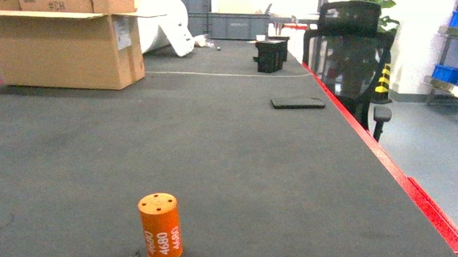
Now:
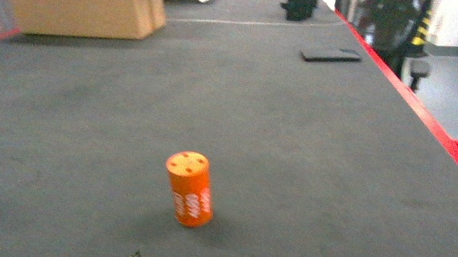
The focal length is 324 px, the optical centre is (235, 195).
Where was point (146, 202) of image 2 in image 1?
[119, 242]
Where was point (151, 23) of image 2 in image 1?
[131, 75]
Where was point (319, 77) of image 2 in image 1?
[287, 123]
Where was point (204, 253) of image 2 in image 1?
out of view
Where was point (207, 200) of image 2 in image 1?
[176, 237]
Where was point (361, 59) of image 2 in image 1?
[325, 107]
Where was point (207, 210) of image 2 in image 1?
[176, 246]
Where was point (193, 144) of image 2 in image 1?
[166, 186]
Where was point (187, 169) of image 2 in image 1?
[157, 209]
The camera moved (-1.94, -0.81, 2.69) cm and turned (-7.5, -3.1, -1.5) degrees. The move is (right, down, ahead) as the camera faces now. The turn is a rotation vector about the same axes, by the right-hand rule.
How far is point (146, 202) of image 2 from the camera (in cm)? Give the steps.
Match in image 1: (119, 242)
Lens distortion: small
Corrected for the turn = (119, 242) rotated by (7.5, 3.1, 1.5) degrees = (139, 196)
Parallax in x = 139 - 146 = -7 px, too small to triangulate
Depth: about 43.2 cm
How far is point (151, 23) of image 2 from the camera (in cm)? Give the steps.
Match in image 1: (131, 75)
Lens distortion: small
Corrected for the turn = (131, 75) rotated by (7.5, 3.1, 1.5) degrees = (148, 24)
Parallax in x = 148 - 151 = -3 px, too small to triangulate
Depth: about 118.4 cm
